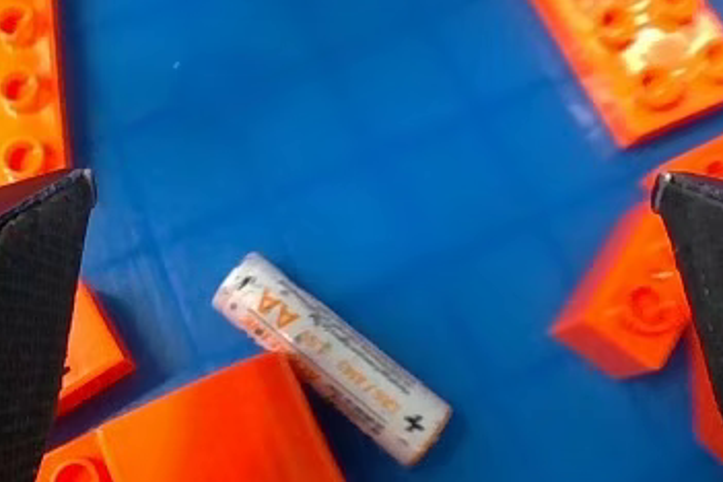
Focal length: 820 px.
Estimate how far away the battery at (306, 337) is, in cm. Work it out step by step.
Physical size ≈ 4.6 cm
Edge pixels: (230, 275), (434, 442)
Size in pixels = √((434 − 230)² + (442 − 275)²) = 264 px
Distance from the camera = focal length × physical size / size in pixels = 820 × 4.6 / 264 = 14.3 cm
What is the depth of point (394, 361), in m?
0.152
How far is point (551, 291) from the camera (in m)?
0.157
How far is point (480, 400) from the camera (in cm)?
14.9
